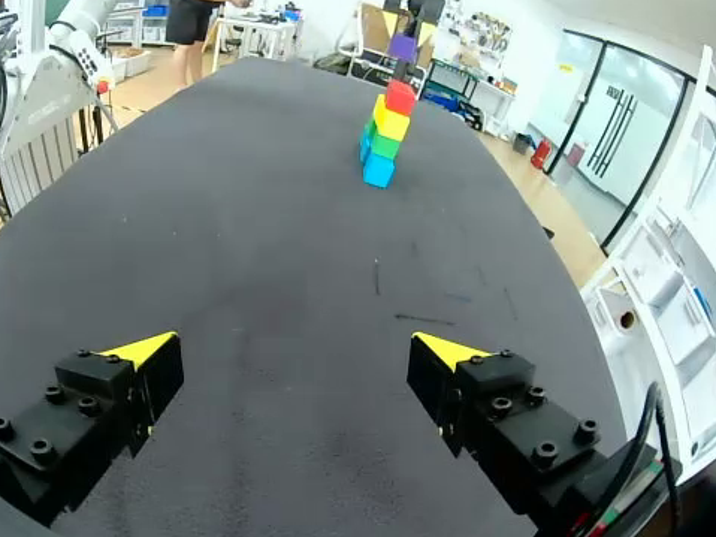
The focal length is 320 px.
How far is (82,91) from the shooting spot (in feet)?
1.249

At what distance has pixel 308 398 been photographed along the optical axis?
7.18 inches

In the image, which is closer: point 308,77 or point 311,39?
point 308,77

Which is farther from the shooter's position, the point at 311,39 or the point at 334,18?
the point at 311,39

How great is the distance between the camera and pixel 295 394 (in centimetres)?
18.2

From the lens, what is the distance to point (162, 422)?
136 millimetres

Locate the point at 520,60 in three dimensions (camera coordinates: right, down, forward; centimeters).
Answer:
(251.7, -282.6, 339.5)

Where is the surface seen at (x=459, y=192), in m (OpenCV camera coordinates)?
(0.156, -0.110, 0.451)

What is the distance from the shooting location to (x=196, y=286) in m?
0.205

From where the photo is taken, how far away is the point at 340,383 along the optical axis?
0.197 meters

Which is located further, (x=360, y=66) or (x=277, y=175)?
(x=360, y=66)

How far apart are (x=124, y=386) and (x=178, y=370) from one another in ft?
0.115

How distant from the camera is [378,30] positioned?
2983 millimetres

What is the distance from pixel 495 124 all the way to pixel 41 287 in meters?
4.950

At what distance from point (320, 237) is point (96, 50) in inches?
25.28

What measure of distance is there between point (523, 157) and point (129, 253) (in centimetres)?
476.7

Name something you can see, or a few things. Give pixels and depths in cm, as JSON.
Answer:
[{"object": "pyramid", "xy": [384, 127], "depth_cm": 35.1}]

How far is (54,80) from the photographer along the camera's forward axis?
0.287m
